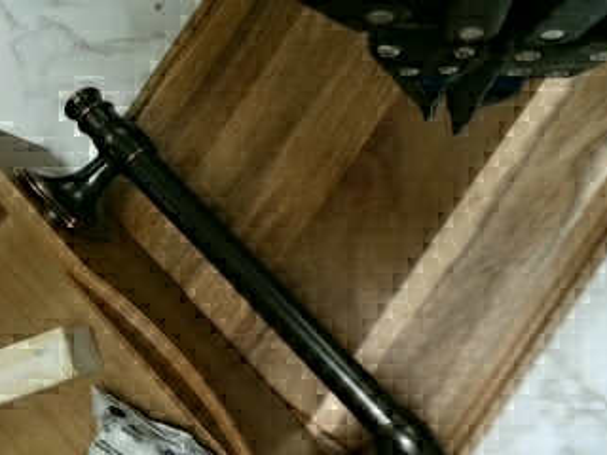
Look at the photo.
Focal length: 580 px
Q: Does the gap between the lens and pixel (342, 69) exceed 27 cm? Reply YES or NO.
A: YES
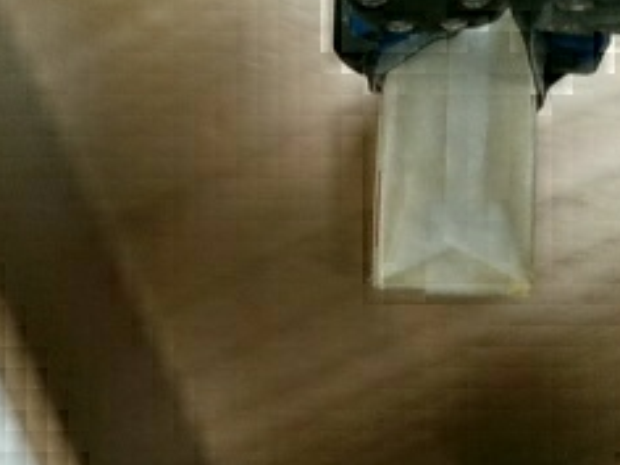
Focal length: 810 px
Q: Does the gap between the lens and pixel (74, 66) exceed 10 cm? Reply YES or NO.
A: YES
